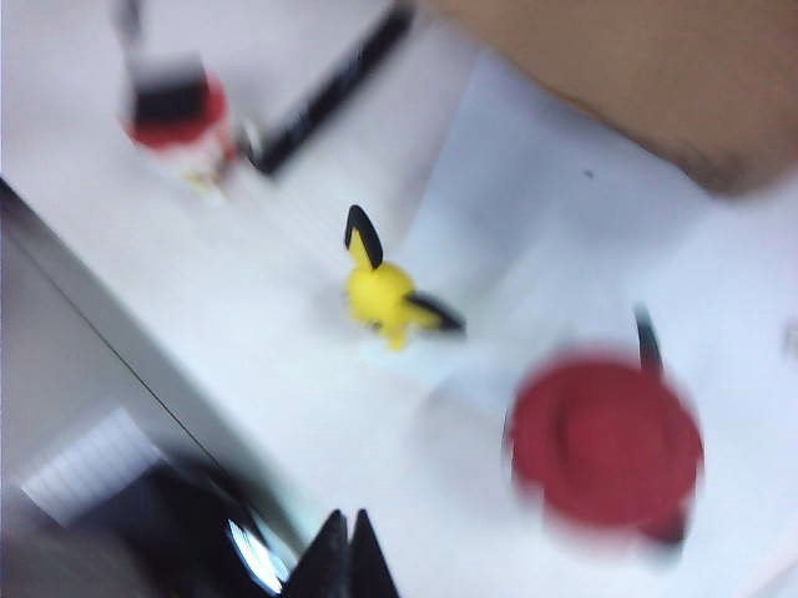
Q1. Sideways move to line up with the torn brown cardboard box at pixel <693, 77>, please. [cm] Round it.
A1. Right by 10 centimeters

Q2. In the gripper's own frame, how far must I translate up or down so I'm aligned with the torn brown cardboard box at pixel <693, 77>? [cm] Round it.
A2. Up by 5 centimeters

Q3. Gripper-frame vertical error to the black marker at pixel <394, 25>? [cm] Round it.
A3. Up by 4 centimeters

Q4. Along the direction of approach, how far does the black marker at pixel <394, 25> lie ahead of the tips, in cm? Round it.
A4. 30 centimeters

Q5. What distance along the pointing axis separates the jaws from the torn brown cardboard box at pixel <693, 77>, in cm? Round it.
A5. 13 centimeters

